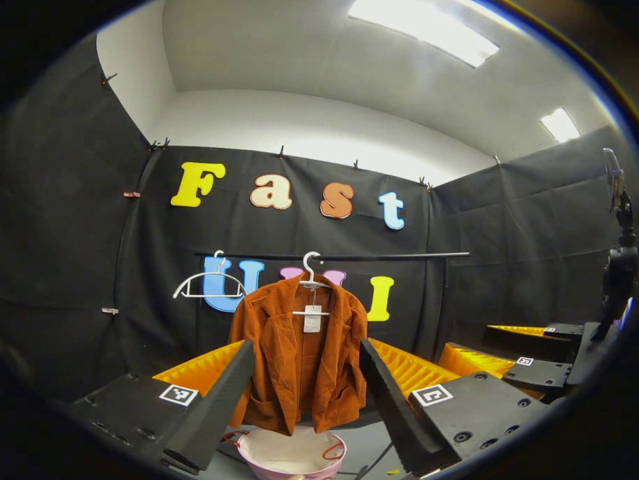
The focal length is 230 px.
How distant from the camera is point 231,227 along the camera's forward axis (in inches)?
43.84

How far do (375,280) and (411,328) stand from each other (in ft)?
1.507

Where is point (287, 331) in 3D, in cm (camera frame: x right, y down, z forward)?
(-8.2, 27.3, 53.6)

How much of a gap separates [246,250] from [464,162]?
2636 mm

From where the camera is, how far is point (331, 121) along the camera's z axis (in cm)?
190.7

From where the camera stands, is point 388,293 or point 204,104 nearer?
point 388,293

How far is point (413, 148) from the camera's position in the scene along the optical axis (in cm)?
200.7

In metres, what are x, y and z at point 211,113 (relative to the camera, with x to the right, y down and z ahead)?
(-1.023, -1.392, 1.638)

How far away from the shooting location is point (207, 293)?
38.52 inches

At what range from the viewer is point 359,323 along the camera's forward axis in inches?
24.52

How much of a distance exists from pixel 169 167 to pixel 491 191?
1.945m

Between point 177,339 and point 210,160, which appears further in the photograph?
point 210,160

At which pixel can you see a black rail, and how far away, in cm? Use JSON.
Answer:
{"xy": [350, 258], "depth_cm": 58.1}

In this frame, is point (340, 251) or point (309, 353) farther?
point (340, 251)

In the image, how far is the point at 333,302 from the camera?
0.630 meters

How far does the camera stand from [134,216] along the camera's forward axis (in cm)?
93.1

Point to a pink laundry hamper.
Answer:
(291, 459)

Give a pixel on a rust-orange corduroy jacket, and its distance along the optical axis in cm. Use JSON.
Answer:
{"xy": [301, 354], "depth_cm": 58.9}

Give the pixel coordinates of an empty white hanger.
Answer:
(209, 284)

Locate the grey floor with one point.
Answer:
(371, 452)

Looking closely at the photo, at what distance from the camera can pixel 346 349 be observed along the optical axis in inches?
23.79

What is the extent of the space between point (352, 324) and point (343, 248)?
67.0 cm
